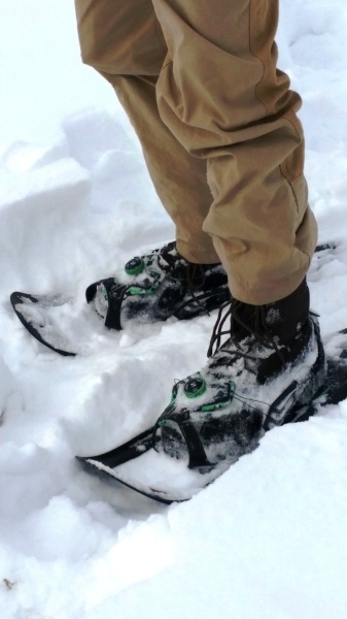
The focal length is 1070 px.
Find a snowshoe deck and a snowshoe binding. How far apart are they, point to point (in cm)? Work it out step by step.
Snowshoe deck: at (57, 311), depth: about 179.8 cm
Snowshoe binding: at (159, 289), depth: about 176.2 cm
Gap in the image plane: about 17.5 cm
Depth gap = 179.8 - 176.2 = 3.6 cm
Straight-line distance = sqrt(gap in the image plane^2 + depth gap^2) = sqrt(17.5^2 + 3.6^2) = 17.9 cm
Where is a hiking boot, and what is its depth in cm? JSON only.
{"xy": [245, 382], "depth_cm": 150.1}
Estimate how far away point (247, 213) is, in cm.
137.6
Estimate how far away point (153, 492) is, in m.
1.427
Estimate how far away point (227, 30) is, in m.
1.275
